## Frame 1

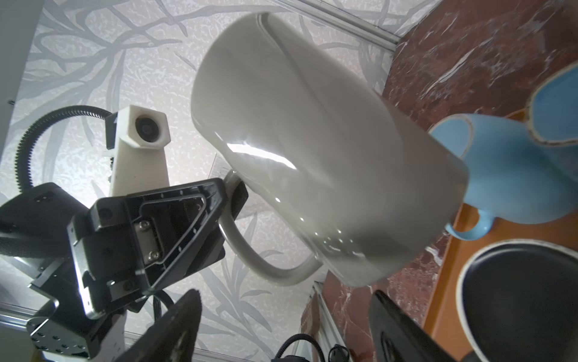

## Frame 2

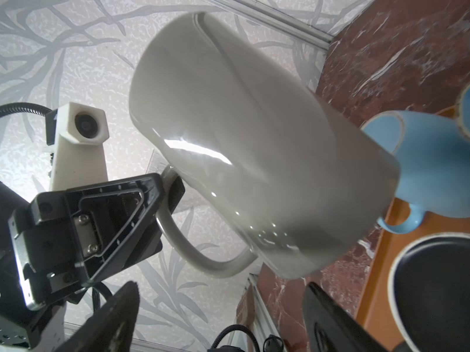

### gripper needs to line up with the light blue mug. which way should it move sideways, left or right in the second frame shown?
right

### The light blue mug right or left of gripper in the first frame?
right

